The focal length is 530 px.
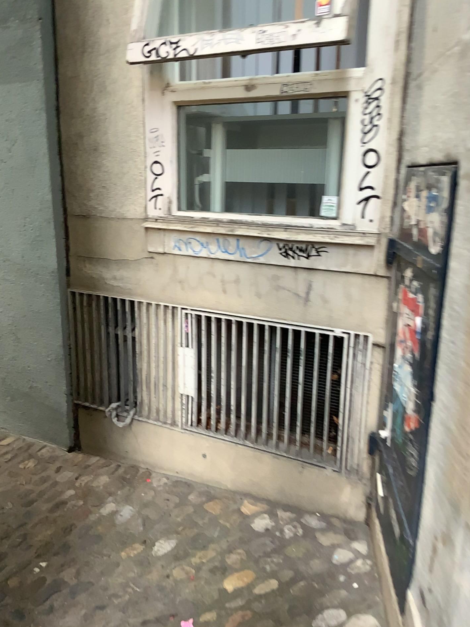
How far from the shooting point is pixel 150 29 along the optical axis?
224cm

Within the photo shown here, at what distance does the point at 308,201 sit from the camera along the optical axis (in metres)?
2.05

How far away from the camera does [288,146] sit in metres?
2.22

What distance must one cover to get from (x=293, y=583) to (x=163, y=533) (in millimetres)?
590

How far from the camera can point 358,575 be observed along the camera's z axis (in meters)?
1.90

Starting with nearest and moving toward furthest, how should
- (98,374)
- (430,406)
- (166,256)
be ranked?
(430,406) → (166,256) → (98,374)

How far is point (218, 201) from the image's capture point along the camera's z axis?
7.62ft

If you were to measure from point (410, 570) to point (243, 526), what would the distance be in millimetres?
888

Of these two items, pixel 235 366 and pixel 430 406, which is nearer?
pixel 430 406

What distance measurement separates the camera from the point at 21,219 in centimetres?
272

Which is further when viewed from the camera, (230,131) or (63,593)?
(230,131)

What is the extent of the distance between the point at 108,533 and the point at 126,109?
1.81 meters

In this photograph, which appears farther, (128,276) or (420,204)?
(128,276)

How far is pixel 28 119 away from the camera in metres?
2.53

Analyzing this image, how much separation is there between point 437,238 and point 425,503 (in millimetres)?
618

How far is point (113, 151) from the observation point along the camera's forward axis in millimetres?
2374

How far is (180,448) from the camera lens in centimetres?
256

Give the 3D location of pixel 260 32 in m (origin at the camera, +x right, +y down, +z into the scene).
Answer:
(0.09, -0.93, 1.74)

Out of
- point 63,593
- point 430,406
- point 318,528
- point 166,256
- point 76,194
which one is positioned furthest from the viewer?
point 76,194

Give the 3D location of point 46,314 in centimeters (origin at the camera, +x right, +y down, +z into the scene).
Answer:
(-99, 0, 279)

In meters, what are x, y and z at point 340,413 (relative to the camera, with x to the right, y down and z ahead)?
(0.44, 0.41, 2.21)

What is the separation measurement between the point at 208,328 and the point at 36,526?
1128 millimetres

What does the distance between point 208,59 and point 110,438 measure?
188cm
